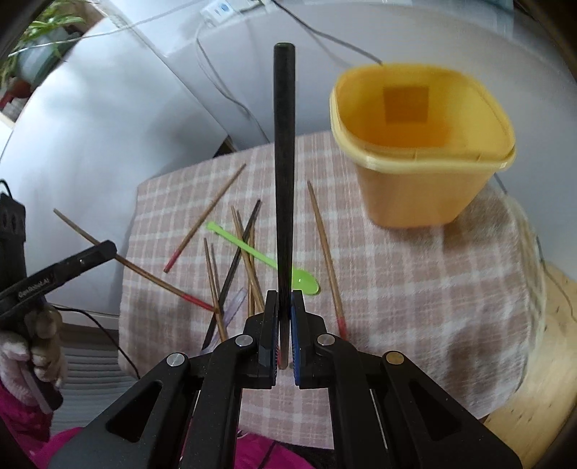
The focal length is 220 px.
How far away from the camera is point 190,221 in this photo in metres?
0.336

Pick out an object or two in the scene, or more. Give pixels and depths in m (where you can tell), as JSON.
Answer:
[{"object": "black chopstick", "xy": [284, 162]}, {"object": "yellow cup", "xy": [422, 144], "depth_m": 0.203}, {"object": "checked cloth", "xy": [415, 289], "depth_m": 0.192}, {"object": "green spoon", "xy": [260, 256], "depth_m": 0.263}, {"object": "red-tipped chopstick", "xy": [198, 224], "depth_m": 0.324}]

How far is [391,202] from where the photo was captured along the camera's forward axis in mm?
166

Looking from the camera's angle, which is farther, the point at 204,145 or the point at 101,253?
the point at 204,145

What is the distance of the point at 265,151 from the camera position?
324 millimetres

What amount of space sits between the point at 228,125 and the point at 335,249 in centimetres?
48.0

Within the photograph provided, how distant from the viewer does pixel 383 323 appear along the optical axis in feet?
0.640

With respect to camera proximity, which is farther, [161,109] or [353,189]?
[161,109]

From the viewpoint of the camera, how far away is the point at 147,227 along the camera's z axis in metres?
0.381

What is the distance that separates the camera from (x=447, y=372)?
0.148 metres

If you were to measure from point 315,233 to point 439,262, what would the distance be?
5.68 inches

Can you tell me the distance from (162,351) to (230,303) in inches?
6.36

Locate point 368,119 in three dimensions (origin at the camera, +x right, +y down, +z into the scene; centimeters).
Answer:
(8.2, -11.8, 18.3)

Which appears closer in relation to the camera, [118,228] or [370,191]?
[370,191]

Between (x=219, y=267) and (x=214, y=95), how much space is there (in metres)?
0.400

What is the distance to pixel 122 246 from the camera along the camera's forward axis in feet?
1.404

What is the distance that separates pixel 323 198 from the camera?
265 millimetres

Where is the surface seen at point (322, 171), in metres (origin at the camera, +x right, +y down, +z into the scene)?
(0.048, -0.090, 0.277)
